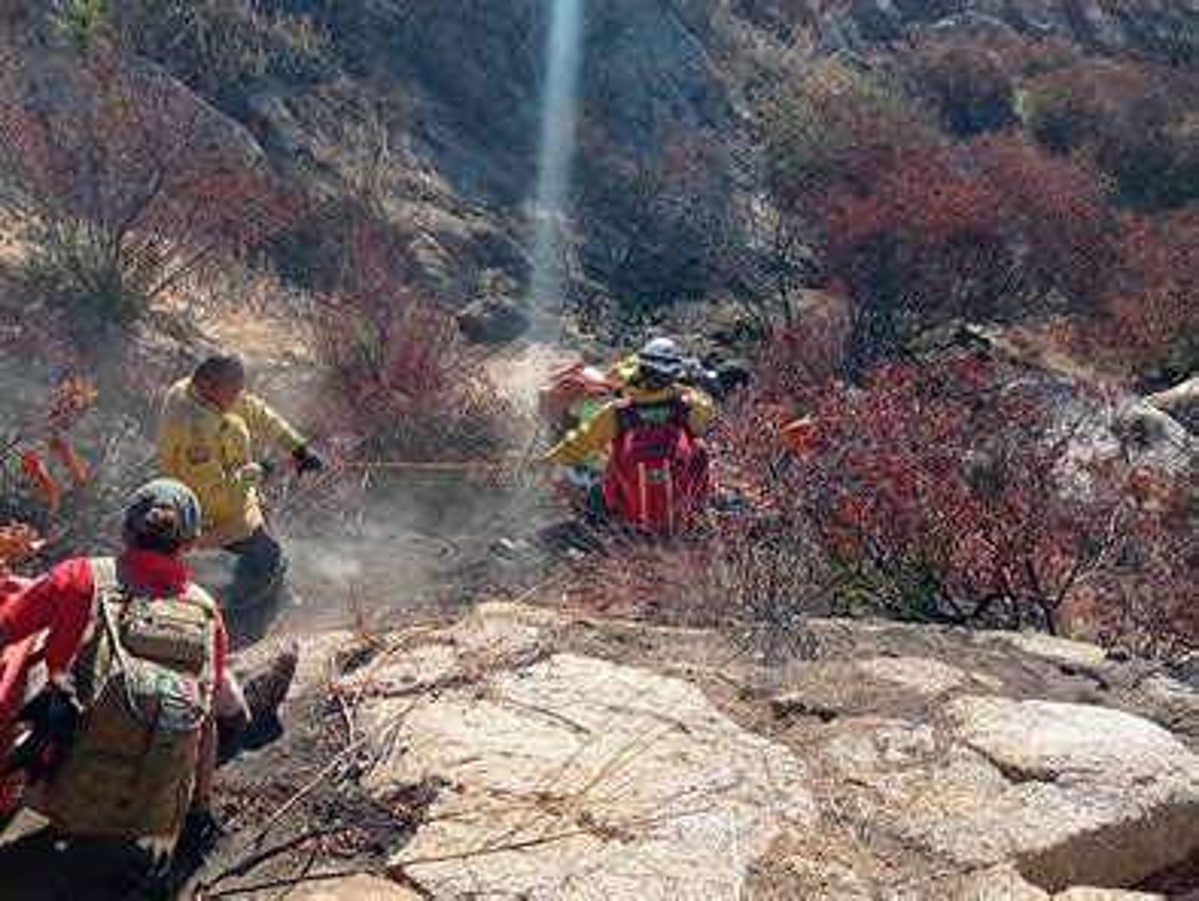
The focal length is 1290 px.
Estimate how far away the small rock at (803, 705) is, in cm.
451.6
